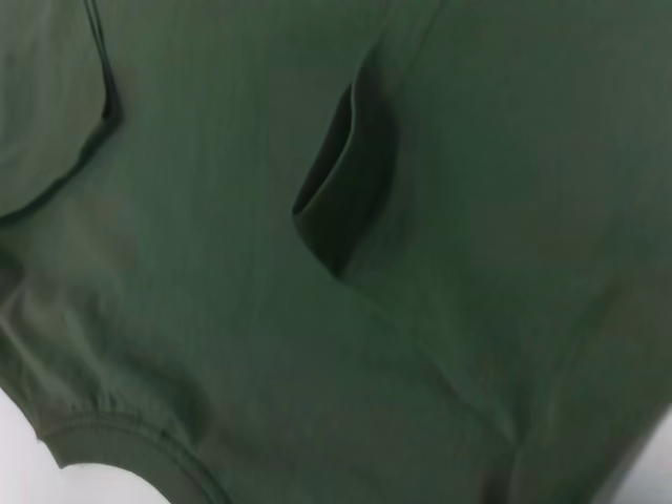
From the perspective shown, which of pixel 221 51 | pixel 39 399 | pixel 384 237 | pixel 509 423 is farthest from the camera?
pixel 39 399

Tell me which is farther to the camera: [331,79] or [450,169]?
[331,79]

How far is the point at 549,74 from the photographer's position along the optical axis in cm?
20.9

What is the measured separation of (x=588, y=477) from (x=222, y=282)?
18.2cm

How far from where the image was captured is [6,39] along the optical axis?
1.536 ft

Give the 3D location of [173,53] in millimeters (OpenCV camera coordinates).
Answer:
(-92, -110, 350)

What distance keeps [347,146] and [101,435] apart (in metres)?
0.22

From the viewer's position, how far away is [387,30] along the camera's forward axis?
0.26 m

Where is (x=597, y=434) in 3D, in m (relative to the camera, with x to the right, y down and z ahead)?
(0.078, 0.055, 0.195)

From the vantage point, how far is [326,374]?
26.2cm

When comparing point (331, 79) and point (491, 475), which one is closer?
point (491, 475)

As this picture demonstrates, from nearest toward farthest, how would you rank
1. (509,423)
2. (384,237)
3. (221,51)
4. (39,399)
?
(509,423), (384,237), (221,51), (39,399)

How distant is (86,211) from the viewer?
38.8 centimetres

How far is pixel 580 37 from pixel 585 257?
0.07 m

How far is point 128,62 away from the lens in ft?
1.23

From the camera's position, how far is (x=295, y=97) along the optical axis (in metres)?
0.28

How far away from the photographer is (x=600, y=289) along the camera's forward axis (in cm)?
19.8

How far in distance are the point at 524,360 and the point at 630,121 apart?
82 mm

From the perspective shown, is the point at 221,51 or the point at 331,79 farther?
the point at 221,51

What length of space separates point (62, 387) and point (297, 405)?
0.616ft

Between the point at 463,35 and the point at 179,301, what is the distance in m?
0.19

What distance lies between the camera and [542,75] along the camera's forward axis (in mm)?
211

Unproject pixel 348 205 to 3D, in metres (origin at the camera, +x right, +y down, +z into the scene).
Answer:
(0.002, -0.020, 0.258)
